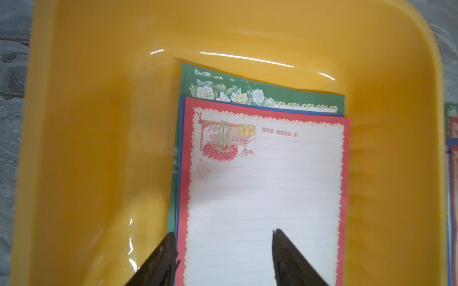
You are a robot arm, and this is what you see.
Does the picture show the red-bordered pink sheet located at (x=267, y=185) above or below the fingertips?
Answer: above
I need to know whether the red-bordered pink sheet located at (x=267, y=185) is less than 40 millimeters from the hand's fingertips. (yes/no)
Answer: no
